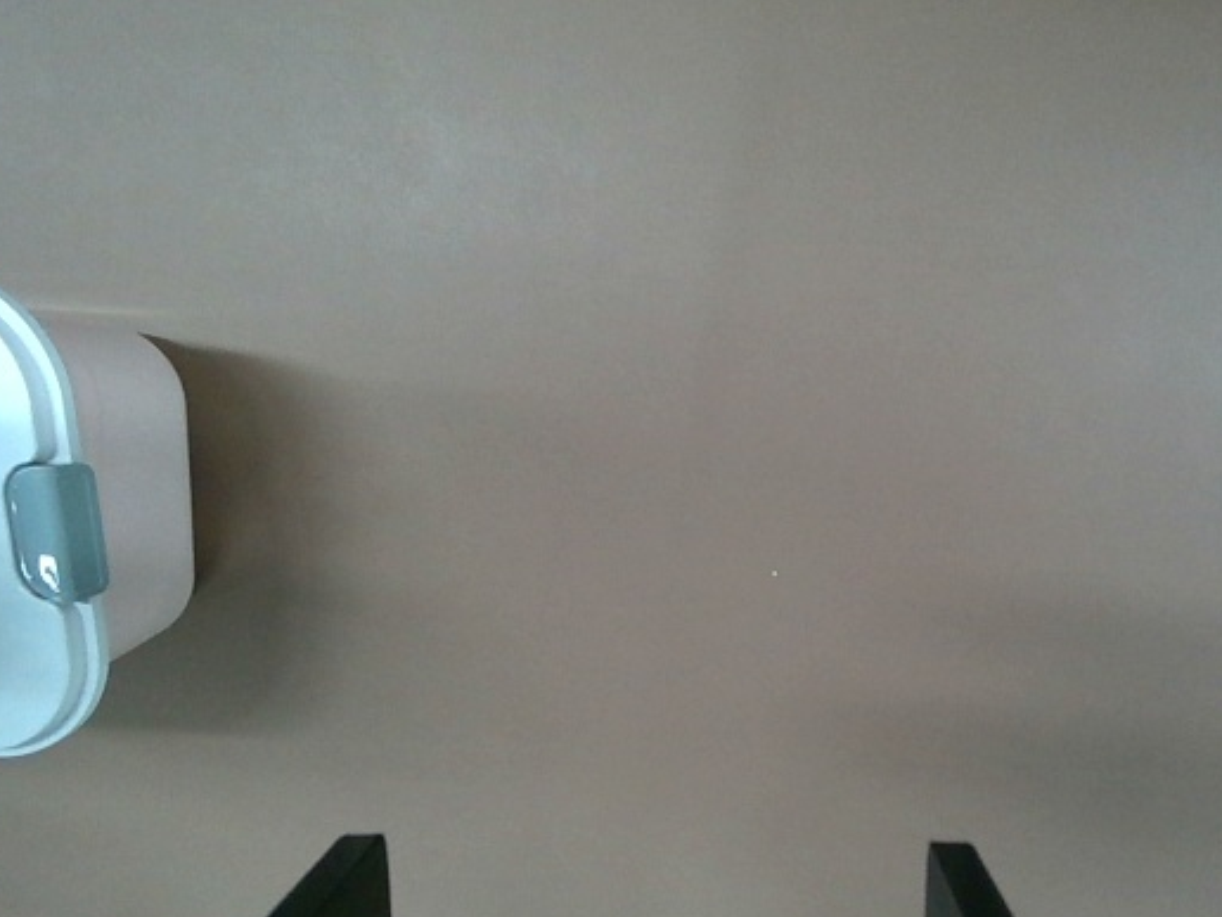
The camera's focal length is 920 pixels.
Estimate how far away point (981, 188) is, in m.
0.516
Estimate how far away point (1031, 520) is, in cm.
55.2
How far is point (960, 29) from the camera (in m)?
0.500
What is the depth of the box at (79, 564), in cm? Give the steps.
True size ≈ 21.0 cm
Edge pixels: (79, 321), (79, 726)
Size in the image = 726 − 321 = 405 px
Depth = focal length × true size / size in the image = 920 × 21.0 / 405 = 47.7 cm
